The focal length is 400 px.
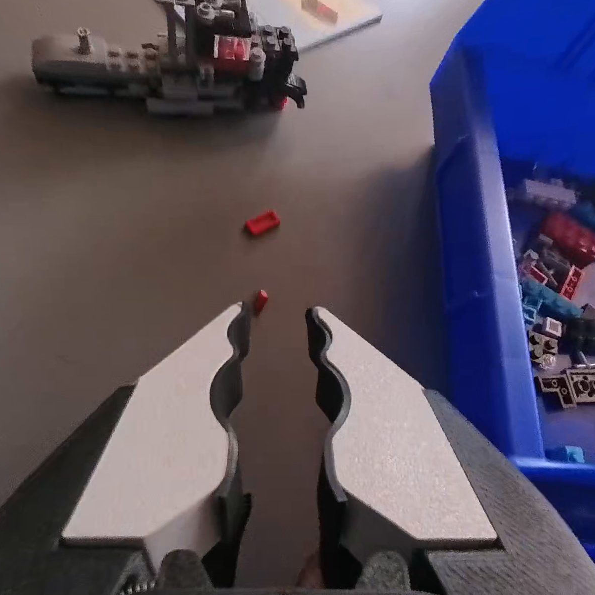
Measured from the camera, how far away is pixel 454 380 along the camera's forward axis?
15.8 centimetres

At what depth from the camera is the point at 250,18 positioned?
0.214 meters

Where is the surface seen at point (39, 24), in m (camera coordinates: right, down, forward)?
(-0.135, -0.139, 0.225)

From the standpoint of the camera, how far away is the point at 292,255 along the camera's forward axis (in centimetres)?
20.0

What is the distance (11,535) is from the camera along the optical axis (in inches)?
2.25

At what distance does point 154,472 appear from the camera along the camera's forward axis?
0.227 ft

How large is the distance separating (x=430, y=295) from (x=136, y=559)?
0.183 metres

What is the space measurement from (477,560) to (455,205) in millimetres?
155

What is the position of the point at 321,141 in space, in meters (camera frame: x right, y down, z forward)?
(0.013, -0.083, 0.236)

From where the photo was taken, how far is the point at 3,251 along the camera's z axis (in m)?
0.168

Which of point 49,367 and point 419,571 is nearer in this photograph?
point 419,571

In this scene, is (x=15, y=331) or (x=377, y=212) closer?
(x=15, y=331)

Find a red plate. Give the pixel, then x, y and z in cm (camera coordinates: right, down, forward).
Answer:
(263, 223), at (-1.7, -3.4, 20.1)

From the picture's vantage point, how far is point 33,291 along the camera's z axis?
16.3 centimetres

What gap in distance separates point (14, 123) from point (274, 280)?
0.465 ft

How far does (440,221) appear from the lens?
0.193m

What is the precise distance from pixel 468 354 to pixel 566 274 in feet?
0.365
